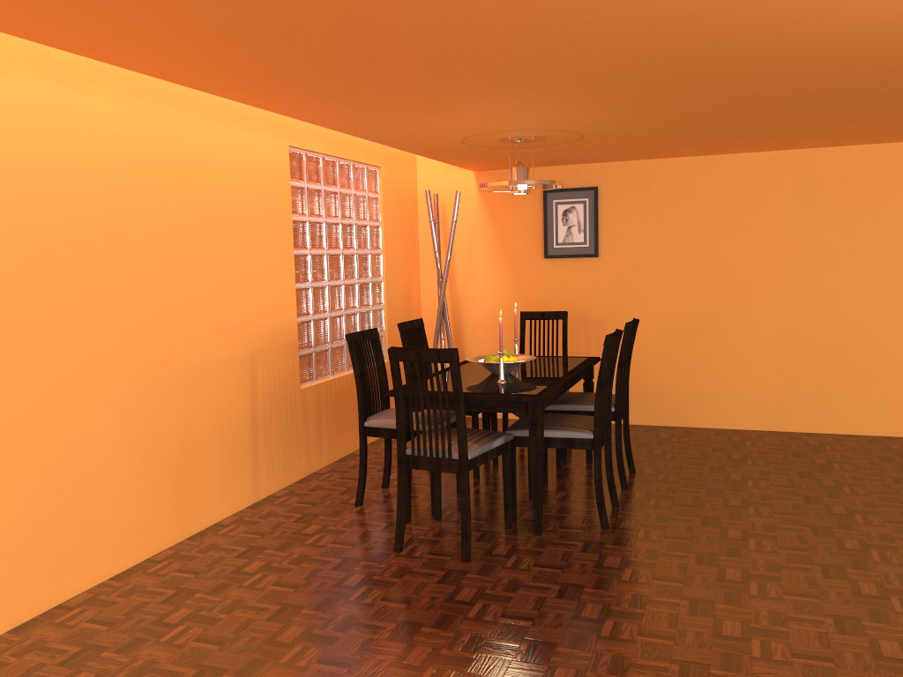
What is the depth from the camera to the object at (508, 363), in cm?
371.3
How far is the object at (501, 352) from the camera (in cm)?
342.8
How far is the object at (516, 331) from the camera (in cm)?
396.3
